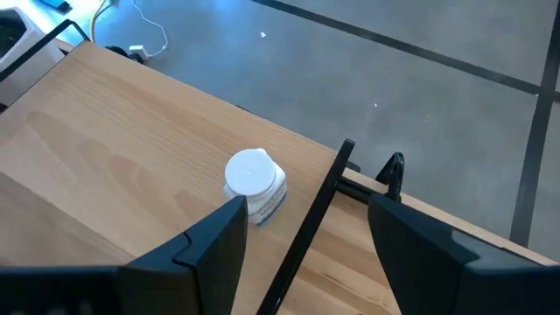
What's the horizontal offset of the white bottle at (x=255, y=185) from the tool tip in this view? Maybe 3.4 centimetres to the left.
What is the remaining forward travel for the fingers to reach the white bottle at (x=255, y=185)? Roughly 10.2 centimetres.
